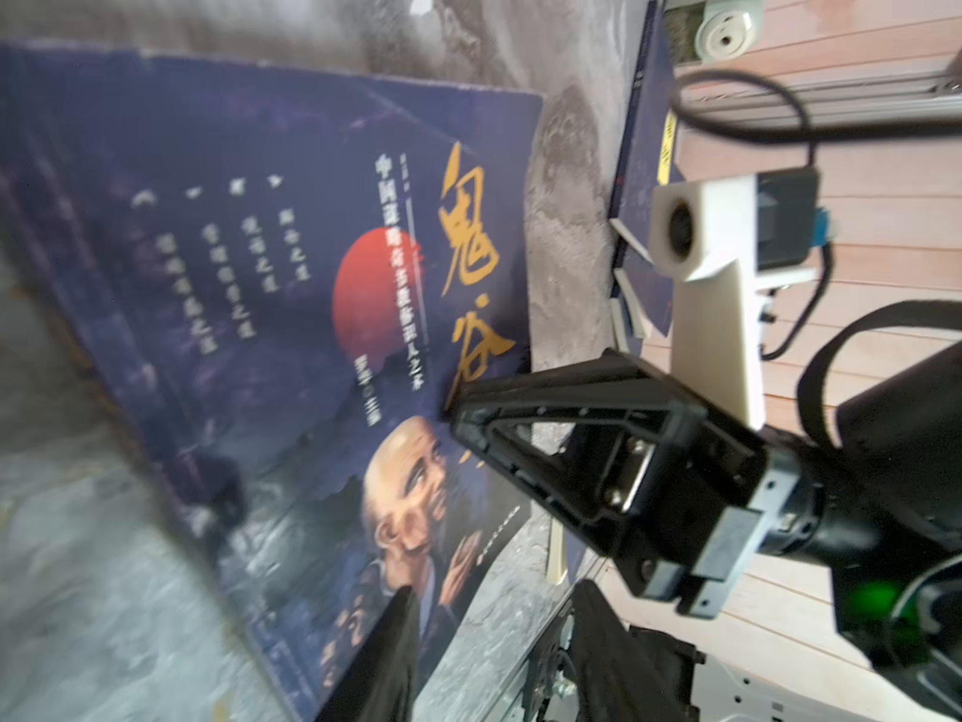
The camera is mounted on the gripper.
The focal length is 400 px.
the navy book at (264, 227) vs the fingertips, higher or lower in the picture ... higher
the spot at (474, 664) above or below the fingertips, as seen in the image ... below
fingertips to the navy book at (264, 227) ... 9 centimetres
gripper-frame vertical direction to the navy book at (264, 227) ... up
